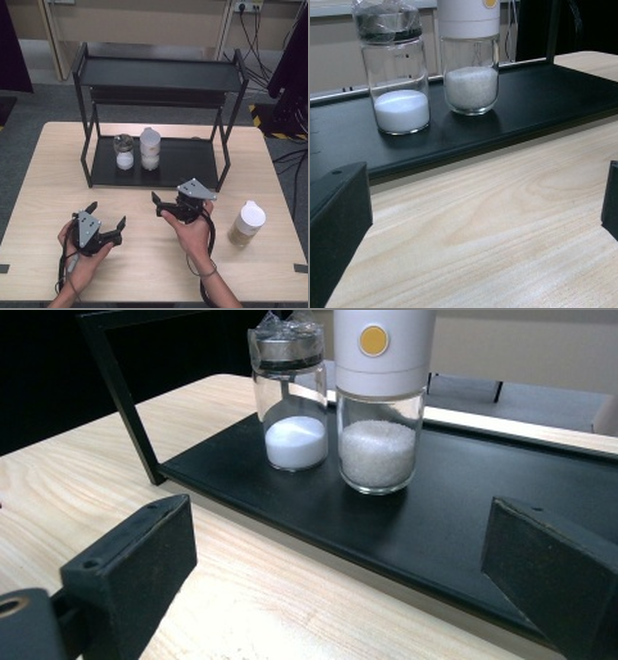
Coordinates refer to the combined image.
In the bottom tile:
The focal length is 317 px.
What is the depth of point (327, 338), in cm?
165.5
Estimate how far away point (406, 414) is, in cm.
19.9
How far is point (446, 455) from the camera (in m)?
0.284
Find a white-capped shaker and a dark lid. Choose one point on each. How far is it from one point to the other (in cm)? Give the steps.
White-capped shaker: pixel (379, 405), depth ≈ 19.3 cm
Dark lid: pixel (292, 351), depth ≈ 21.9 cm
Offset in the image plane ≈ 7.0 cm
Depth offset = 21.9 − 19.3 = 2.6 cm
Total distance = √(offset in the image plane² + depth offset²) = √(7.0² + 2.6²) = 7.5 cm
